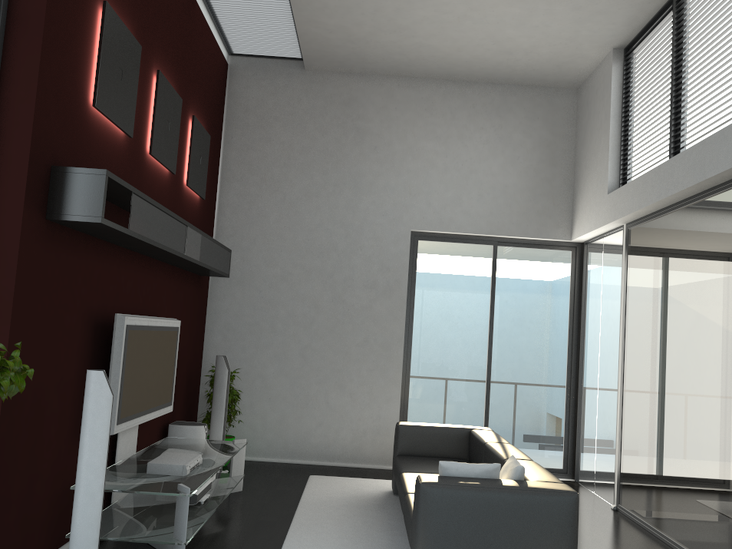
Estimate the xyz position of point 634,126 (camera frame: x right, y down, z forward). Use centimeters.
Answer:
(253, -140, 640)

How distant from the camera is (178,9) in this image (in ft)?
19.4

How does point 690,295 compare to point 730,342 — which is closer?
point 730,342

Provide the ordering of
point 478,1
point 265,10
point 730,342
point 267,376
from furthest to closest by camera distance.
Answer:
1. point 267,376
2. point 265,10
3. point 478,1
4. point 730,342

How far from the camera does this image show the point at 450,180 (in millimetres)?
7860

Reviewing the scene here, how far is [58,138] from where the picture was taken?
386cm

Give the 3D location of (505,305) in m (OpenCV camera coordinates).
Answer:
(1.61, 0.36, 7.86)

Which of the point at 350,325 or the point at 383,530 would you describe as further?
the point at 350,325

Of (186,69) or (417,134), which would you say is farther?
(417,134)

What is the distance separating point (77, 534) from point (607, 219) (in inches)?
208

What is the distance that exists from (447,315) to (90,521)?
4.83 meters

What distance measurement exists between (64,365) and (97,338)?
485 mm

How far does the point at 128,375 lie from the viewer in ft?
15.4

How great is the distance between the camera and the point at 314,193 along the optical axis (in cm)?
784

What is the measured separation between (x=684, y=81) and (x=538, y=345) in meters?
3.37

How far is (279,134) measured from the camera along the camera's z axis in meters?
7.90

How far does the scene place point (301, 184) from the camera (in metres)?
7.85

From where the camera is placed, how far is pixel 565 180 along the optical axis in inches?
310

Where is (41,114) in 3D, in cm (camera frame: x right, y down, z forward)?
(-172, -85, 364)

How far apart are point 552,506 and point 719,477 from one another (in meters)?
1.55

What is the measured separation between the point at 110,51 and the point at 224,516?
345 cm

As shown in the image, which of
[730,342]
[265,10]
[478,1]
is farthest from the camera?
[265,10]

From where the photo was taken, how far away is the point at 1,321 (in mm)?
3468
